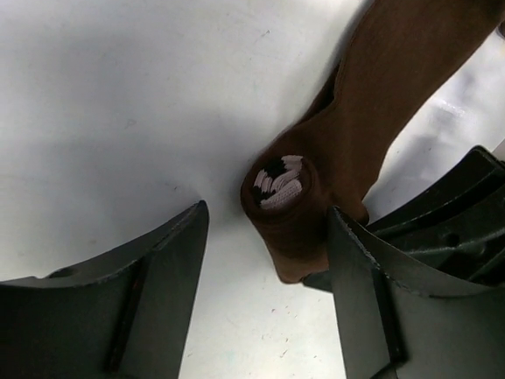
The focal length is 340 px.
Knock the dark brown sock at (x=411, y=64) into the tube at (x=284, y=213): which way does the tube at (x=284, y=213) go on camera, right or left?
left
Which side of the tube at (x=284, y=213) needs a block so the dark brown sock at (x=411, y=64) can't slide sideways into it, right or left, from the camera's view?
right
